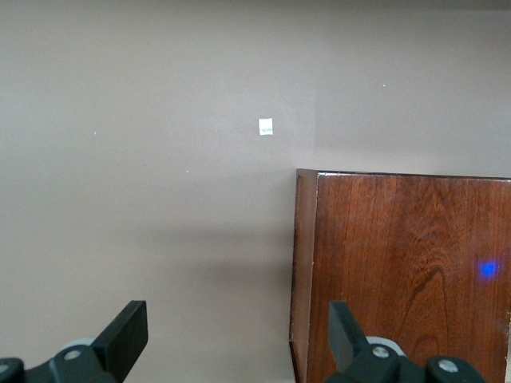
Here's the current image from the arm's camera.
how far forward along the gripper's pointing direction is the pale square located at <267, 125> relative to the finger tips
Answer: 0.42 m.
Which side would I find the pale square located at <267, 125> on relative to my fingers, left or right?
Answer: Right.
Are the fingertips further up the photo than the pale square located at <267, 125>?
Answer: No.
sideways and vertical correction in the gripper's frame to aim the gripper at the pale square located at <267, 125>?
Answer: Right by 0.03 m, up by 0.15 m.
